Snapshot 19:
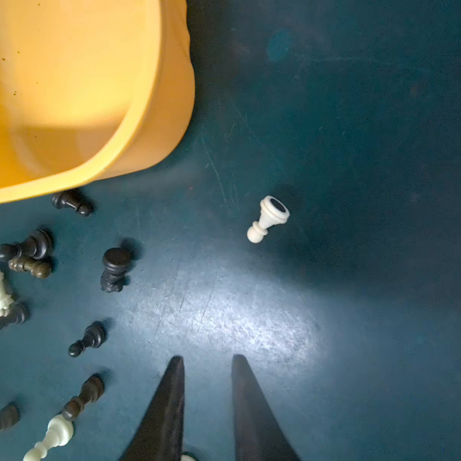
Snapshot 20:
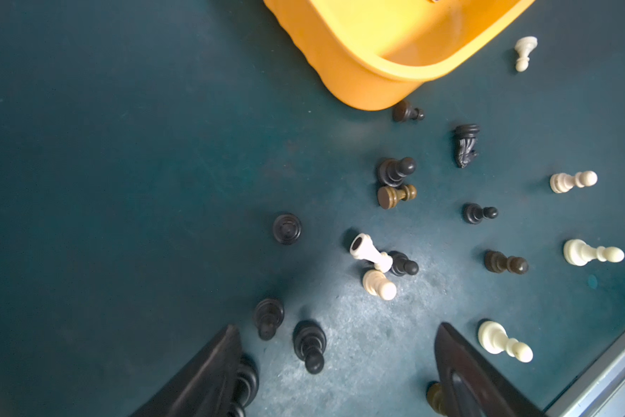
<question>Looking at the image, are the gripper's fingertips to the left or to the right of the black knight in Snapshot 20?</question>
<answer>left</answer>
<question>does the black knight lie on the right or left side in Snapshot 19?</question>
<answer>left</answer>
